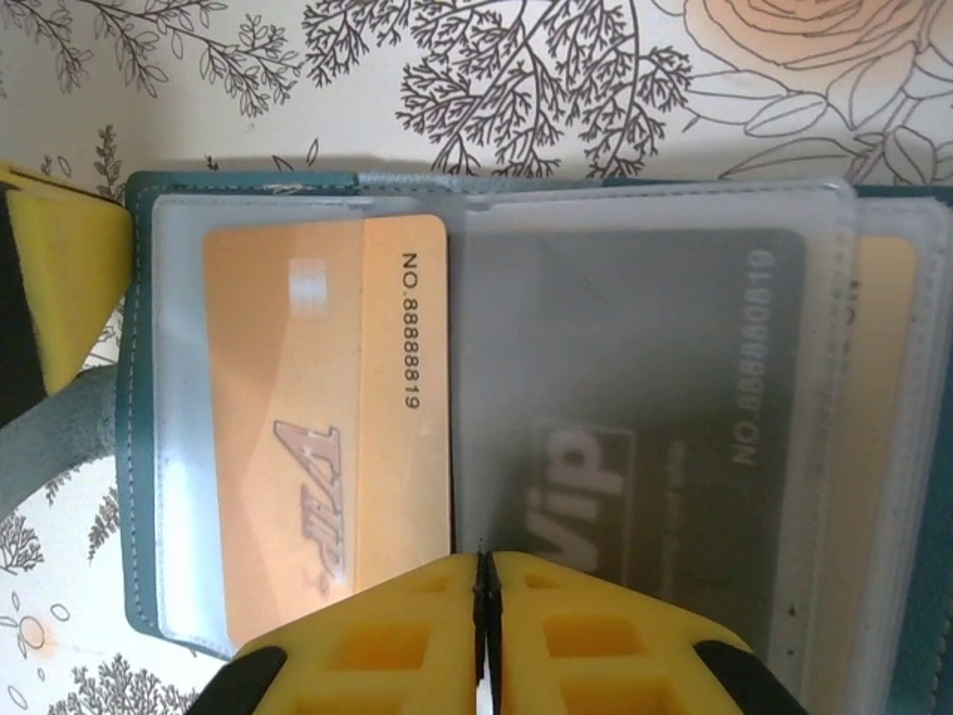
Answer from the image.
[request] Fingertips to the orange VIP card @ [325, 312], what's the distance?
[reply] 5.3 centimetres
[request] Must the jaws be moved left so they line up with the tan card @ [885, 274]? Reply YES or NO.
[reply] NO
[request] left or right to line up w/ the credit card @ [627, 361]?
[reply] right
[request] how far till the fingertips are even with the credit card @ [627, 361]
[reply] 1.0 centimetres
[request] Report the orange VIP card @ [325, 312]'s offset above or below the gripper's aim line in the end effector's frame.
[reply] 3.5 centimetres up
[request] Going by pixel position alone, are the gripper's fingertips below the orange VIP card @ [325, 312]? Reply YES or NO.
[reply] YES
